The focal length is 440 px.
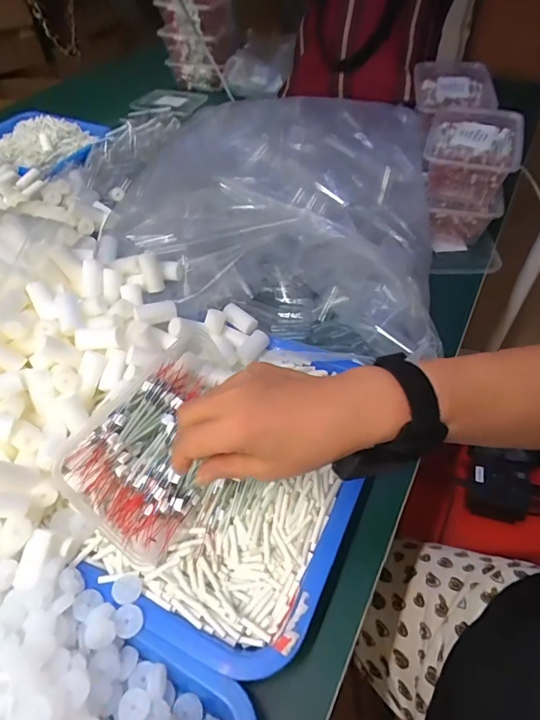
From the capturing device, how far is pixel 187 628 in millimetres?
324

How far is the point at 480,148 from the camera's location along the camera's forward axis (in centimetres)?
58.3

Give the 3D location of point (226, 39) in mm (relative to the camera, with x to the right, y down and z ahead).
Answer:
(-88, -640, 887)

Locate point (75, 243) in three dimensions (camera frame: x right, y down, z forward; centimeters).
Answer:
(-20.8, -12.5, 47.5)

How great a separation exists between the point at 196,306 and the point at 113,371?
0.12 metres

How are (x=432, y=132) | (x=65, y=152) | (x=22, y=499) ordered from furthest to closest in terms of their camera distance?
(x=65, y=152), (x=432, y=132), (x=22, y=499)

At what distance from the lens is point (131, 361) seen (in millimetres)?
415

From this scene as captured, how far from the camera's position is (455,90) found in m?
0.67

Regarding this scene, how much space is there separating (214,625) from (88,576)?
10.7 centimetres

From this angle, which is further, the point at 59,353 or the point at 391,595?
the point at 391,595

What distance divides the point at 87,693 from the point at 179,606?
0.08 m

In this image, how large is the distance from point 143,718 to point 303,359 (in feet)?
1.08

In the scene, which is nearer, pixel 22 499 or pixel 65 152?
pixel 22 499

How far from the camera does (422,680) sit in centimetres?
47.2

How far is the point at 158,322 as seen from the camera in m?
0.46

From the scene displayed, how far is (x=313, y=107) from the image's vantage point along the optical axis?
599 millimetres

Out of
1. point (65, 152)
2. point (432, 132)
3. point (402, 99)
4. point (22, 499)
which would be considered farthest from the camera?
point (65, 152)

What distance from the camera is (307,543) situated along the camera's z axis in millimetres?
358

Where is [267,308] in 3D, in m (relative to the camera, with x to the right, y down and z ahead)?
(-0.003, -0.062, 0.540)

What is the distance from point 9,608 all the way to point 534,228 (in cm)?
119.5

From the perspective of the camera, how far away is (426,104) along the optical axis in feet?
2.13

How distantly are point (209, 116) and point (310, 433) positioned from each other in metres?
0.54

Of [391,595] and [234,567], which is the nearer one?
[234,567]
